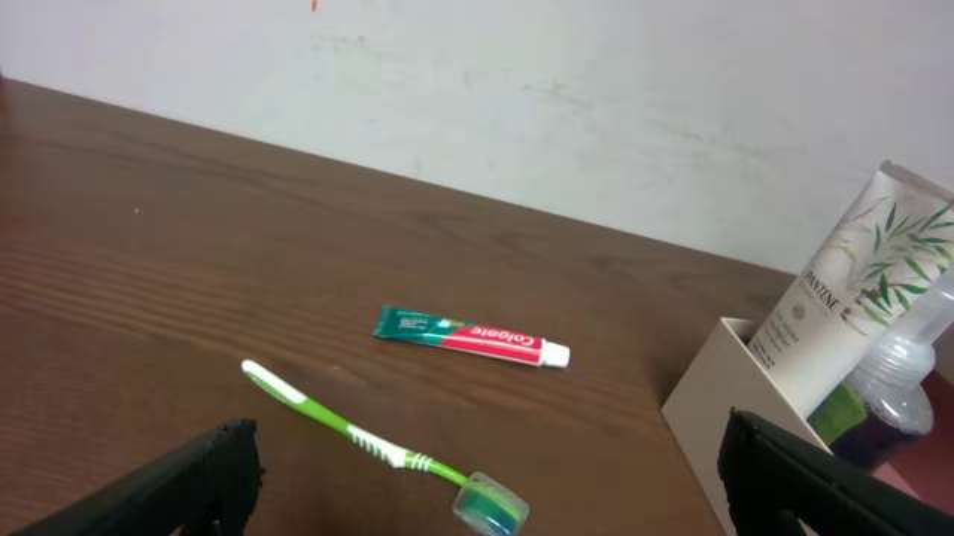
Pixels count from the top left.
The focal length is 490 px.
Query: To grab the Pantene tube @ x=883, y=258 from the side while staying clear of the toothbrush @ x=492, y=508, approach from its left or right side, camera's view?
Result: Right.
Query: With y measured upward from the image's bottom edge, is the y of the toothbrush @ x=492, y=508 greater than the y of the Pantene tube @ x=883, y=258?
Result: No.
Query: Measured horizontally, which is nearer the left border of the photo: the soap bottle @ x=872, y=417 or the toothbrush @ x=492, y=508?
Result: The toothbrush.
